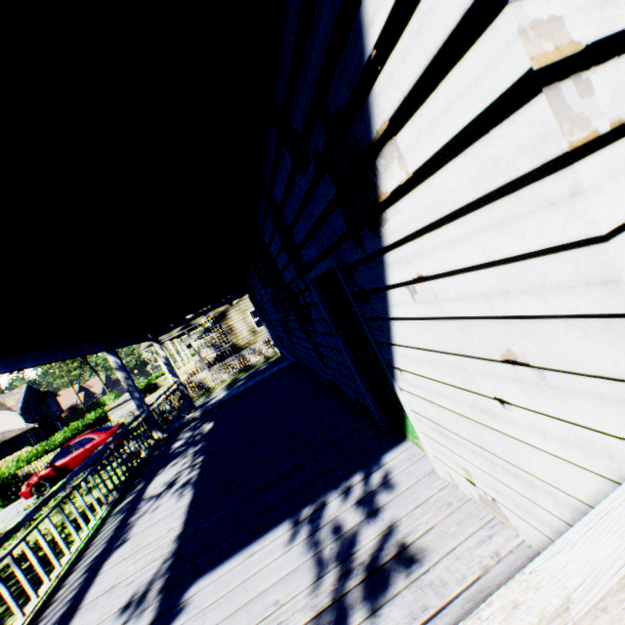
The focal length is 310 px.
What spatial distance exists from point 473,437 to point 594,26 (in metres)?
1.99

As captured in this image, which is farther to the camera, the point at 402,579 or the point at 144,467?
the point at 144,467

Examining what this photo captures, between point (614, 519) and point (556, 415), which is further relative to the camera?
point (556, 415)

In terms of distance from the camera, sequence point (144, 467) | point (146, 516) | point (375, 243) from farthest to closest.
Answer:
point (144, 467) → point (146, 516) → point (375, 243)

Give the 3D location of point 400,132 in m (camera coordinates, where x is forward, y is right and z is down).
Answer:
(1.31, 0.37, -0.76)

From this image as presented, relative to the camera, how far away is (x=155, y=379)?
47188mm

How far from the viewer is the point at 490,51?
0.87 m

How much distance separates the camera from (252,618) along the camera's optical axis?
2.46m

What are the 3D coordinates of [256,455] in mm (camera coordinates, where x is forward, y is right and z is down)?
(5266, -946, 2411)

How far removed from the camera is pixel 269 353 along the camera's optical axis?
22.0 m

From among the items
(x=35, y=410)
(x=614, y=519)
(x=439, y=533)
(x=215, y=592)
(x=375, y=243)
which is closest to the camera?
(x=614, y=519)

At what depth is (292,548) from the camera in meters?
2.95

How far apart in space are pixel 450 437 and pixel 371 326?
1.03 meters

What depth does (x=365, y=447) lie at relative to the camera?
3.93m

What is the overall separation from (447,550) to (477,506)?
1.39 feet

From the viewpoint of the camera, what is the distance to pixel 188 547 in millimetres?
3748

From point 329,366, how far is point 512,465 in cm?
387

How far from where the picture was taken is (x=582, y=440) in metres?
1.23

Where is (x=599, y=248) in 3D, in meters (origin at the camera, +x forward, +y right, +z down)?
(0.86, 0.79, -0.18)

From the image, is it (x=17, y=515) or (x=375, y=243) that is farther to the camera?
(x=17, y=515)

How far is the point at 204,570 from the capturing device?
127 inches

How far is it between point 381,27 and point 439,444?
2.71 m

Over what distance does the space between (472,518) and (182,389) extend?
46.9 feet
